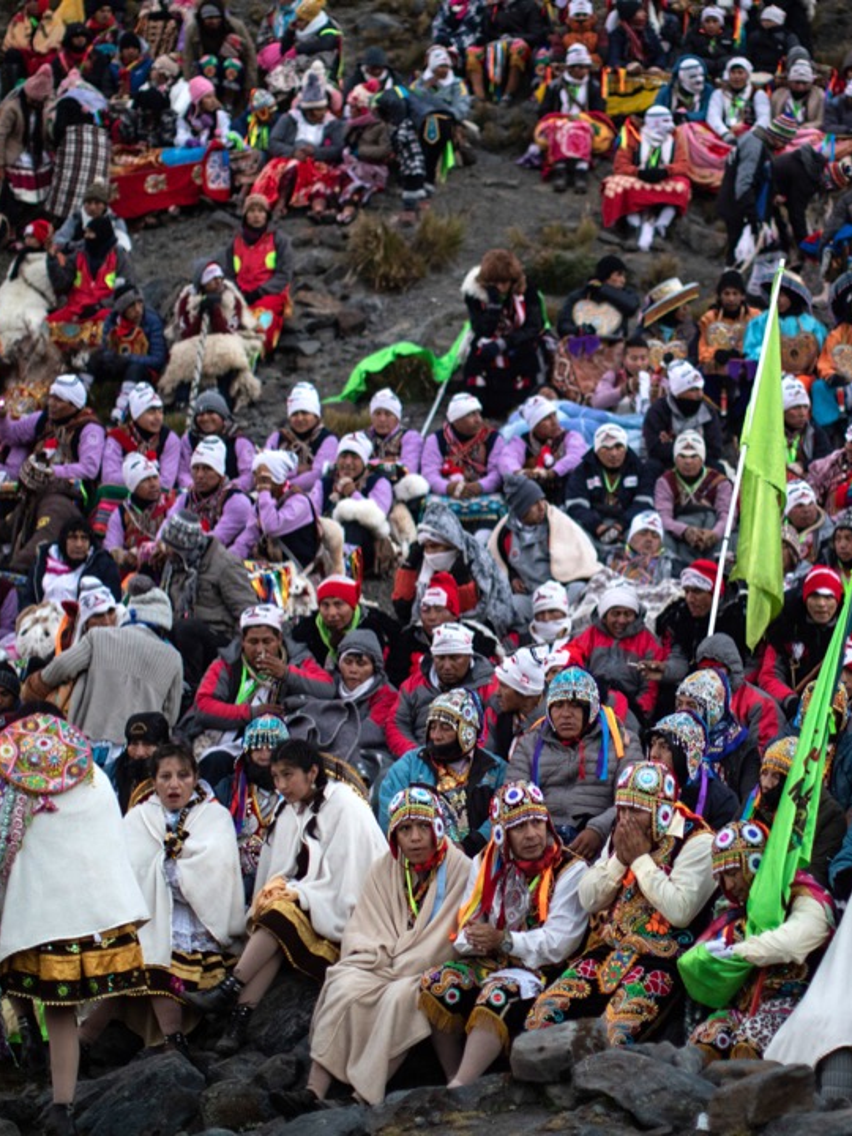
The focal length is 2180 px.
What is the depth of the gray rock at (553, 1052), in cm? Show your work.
Endpoints: (509, 1066), (609, 1043)
Physical span ~ 40.0 cm
Apparent span = sqrt((609 - 509)**2 + (1066 - 1043)**2) = 103 px
Distance from the camera = focal length * physical span / apparent span = 2180 * 40.0 / 103 = 846.6 cm
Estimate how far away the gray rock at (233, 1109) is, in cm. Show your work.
Endpoints: (200, 1111), (274, 1111)
Physical span ~ 30.9 cm
Apparent span = 274 - 200 = 74 px
Distance from the camera = focal length * physical span / apparent span = 2180 * 30.9 / 74 = 910.3 cm
